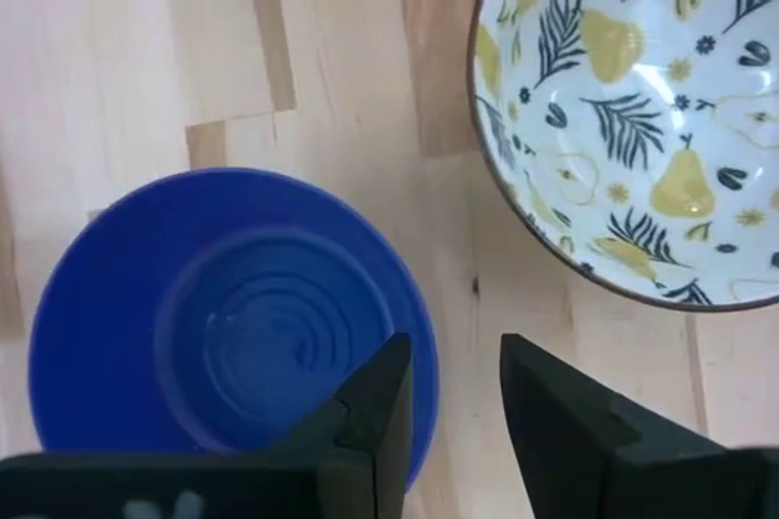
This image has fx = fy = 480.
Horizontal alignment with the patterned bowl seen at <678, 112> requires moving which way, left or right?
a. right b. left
a. right
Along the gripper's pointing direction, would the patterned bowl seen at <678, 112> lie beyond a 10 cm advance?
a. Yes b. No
b. No
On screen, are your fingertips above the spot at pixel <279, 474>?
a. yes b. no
a. yes
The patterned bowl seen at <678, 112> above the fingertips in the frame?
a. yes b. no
a. yes
